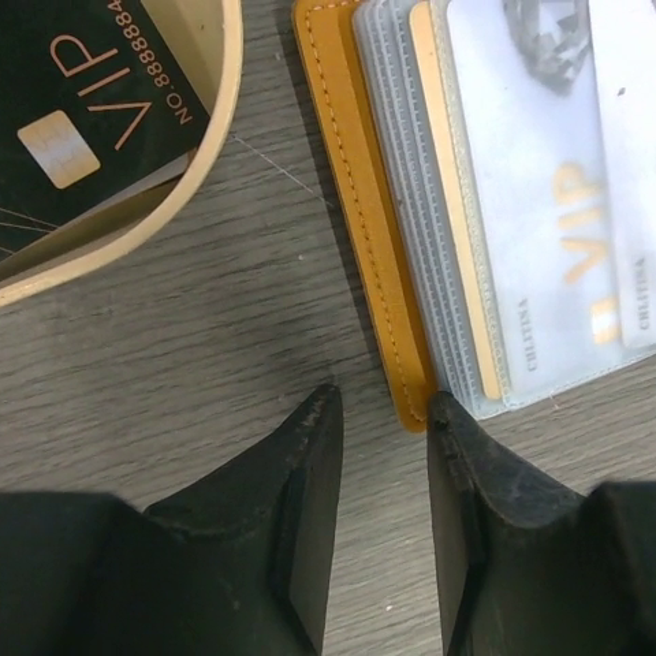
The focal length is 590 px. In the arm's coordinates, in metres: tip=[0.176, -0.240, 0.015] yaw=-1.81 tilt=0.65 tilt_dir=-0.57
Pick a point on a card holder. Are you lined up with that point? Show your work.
Card holder: pixel (325, 37)
Spot straight below the gripper: (378, 396)
Error right in the picture ≈ -0.013 m
Error up in the picture ≈ 0.083 m
Picture right, in the arm's axes = (cos(yaw), sin(yaw)) = (cos(-1.81), sin(-1.81)) = (-0.237, -0.972)
Picture up, in the arm's axes = (-sin(yaw), cos(yaw)) = (0.972, -0.237)
Move = error right × picture right + error up × picture up = -0.013 × (-0.237, -0.972) + 0.083 × (0.972, -0.237) = (0.084, -0.007) m
New position = tip + move = (0.176, -0.240) + (0.084, -0.007) = (0.260, -0.247) m
Length of the move = √(0.084² + (-0.007)²) = 0.084 m
Lined up (within 0.02 m)? 0.084 ≥ 0.02, so no
